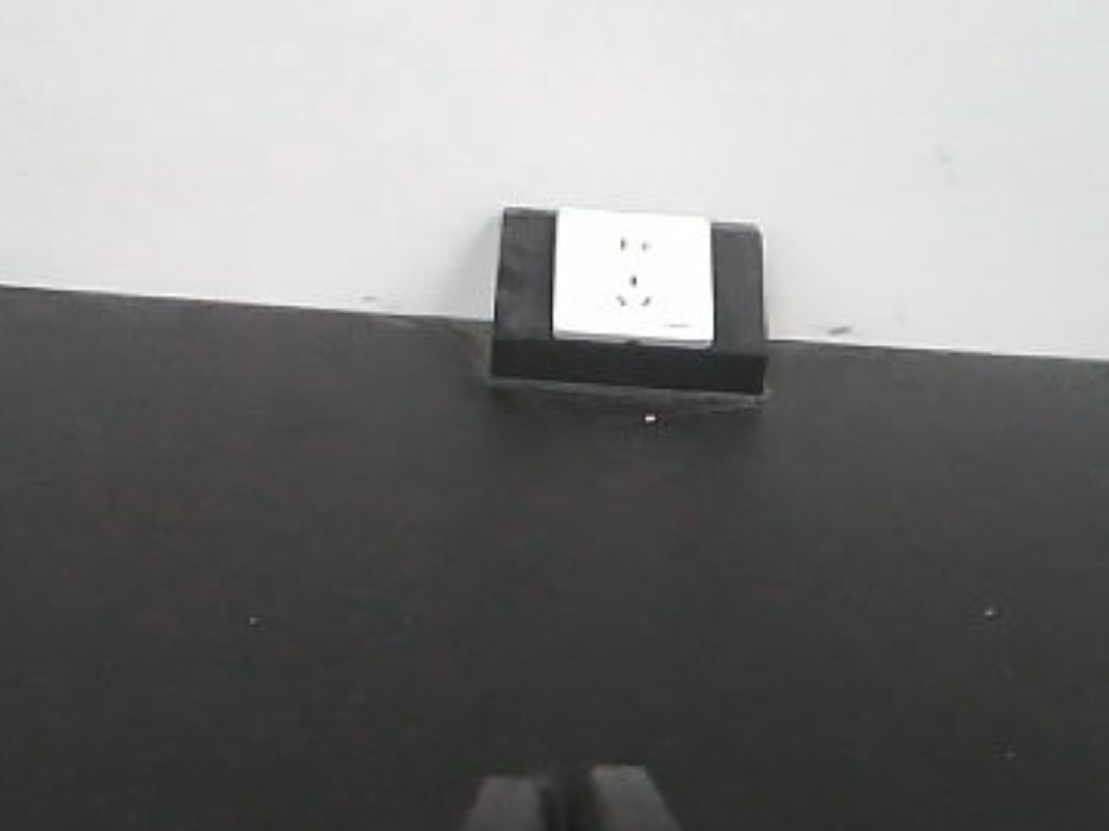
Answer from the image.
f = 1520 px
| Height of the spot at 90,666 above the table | 0.000 m |
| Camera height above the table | 0.310 m |
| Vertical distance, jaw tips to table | 0.230 m |
